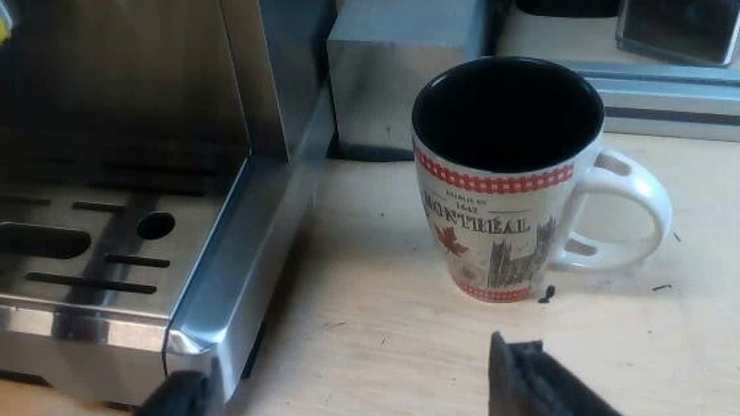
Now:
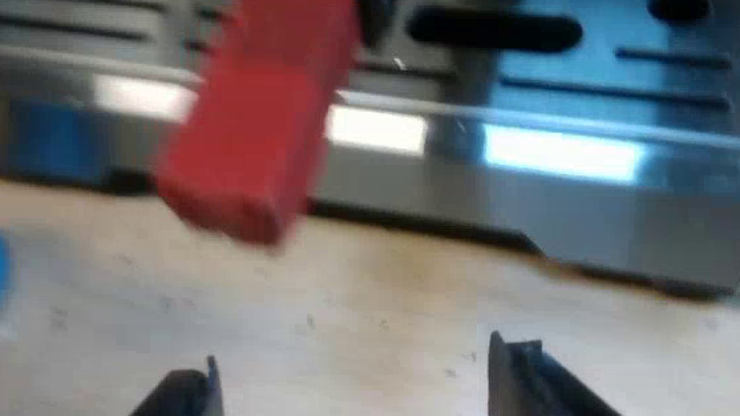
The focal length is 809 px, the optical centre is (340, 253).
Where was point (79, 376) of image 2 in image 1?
out of view
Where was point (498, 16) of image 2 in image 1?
[45, 231]
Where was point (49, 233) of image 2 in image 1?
out of view
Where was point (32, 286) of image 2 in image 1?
out of view
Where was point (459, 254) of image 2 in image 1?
[27, 393]
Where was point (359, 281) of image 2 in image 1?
out of view
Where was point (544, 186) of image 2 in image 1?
[39, 345]
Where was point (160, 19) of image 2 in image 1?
out of view
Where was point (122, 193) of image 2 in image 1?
out of view
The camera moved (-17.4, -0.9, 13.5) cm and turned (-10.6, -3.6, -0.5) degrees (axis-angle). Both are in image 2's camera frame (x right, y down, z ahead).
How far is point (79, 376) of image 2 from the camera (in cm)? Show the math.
Match in image 1: out of view, so can't triangulate
Estimated depth: about 29.0 cm
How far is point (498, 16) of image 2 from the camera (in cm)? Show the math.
Match in image 1: (45, 231)
Lens distortion: small
With the camera's turn undone = (45, 231) rotated by (10.6, 3.6, 0.5) degrees = (96, 78)
Parallax in x = 96 - 498 = -402 px
Pixels from centre = 96 - 340 = -244 px
Depth = (focal length * move right - pixels from centre * move ahead) / parallax = (809 * (-17.4) - (-244) * 13.5) / (-402) = (-14076.6 - (-3294)) / (-402) = -10782.6 / (-402) = 26.8 cm
